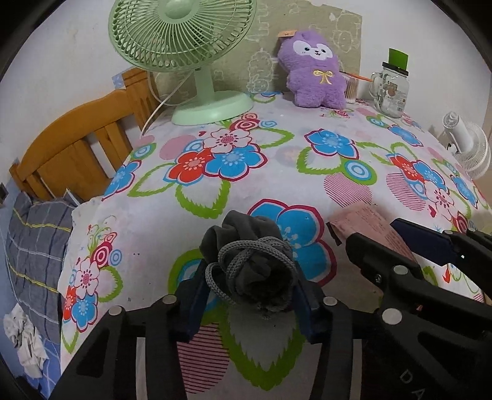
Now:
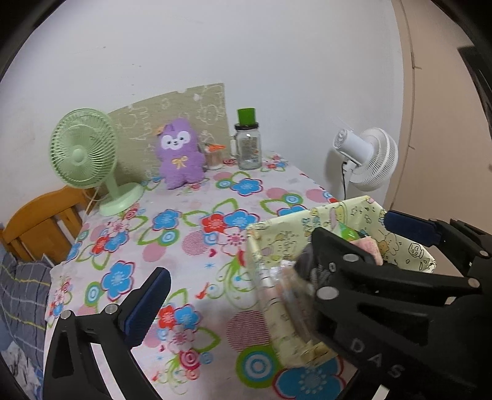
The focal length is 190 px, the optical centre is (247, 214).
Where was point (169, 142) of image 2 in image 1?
[308, 49]
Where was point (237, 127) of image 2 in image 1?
[386, 64]
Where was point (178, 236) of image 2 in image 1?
[375, 174]
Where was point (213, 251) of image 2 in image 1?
[432, 210]
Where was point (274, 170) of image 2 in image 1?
[414, 127]
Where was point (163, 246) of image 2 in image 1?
[360, 184]
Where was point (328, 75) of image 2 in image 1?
[443, 55]
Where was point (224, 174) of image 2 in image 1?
[367, 111]
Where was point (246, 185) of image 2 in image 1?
[403, 133]
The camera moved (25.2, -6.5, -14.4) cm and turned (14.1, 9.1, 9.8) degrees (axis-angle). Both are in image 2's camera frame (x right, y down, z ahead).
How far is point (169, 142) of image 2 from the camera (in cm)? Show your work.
Match in image 1: (308, 49)
Lens distortion: too large to triangulate
Estimated depth: about 49.8 cm
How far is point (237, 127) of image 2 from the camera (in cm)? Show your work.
Match in image 1: (386, 64)
Lens distortion: too large to triangulate
Estimated depth: about 50.5 cm
